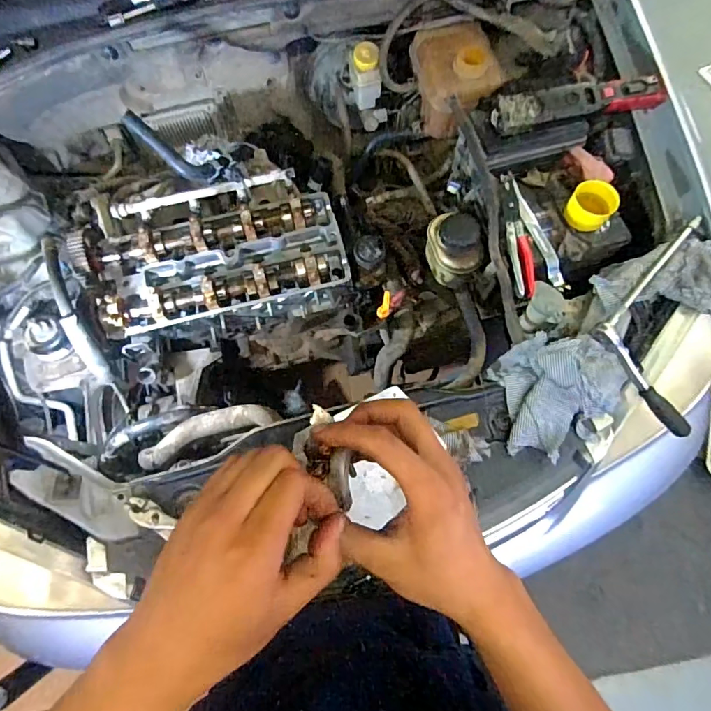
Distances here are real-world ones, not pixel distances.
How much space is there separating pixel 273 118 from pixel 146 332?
0.599 m

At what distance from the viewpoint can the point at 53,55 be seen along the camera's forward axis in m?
0.756

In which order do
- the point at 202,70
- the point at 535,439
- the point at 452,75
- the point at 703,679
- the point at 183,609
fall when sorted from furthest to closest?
the point at 703,679 → the point at 202,70 → the point at 452,75 → the point at 535,439 → the point at 183,609

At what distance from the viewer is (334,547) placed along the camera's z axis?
29.3 cm

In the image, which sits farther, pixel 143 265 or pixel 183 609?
pixel 143 265

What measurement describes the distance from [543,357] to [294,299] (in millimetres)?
463

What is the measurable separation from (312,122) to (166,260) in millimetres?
527

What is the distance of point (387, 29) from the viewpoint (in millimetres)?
836

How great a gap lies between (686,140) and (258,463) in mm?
895

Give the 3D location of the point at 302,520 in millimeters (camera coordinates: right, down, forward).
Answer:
(-35, 105, 304)

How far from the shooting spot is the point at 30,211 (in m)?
0.837

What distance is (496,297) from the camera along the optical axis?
842 millimetres

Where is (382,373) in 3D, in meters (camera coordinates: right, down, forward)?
(0.059, 0.039, 1.059)

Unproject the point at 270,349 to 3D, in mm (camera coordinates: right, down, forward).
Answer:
(-203, -15, 1102)

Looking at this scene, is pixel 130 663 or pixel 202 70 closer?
pixel 130 663

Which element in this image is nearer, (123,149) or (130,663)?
(130,663)

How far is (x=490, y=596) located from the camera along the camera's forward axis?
0.318 metres

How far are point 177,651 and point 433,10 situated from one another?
3.384 ft

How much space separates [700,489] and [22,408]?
1.758 metres

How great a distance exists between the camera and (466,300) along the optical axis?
0.834 meters

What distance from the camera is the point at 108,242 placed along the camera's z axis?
2.710 ft

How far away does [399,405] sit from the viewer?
357 millimetres

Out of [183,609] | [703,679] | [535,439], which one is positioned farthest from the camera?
[703,679]
